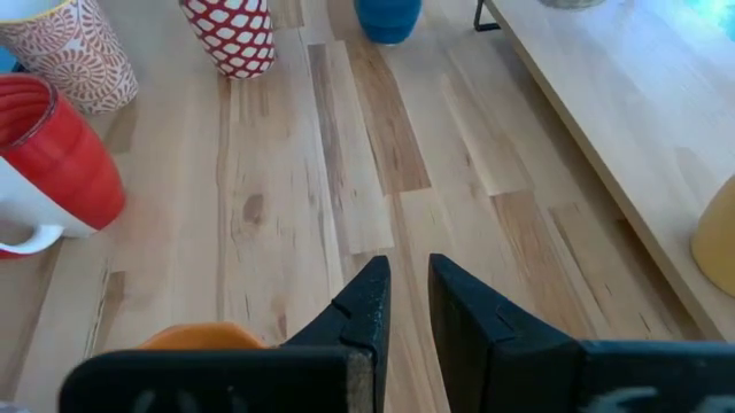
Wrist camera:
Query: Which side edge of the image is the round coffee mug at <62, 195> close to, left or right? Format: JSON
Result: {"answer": "left"}
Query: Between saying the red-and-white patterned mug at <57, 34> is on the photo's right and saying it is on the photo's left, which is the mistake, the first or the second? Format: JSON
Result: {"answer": "the first"}
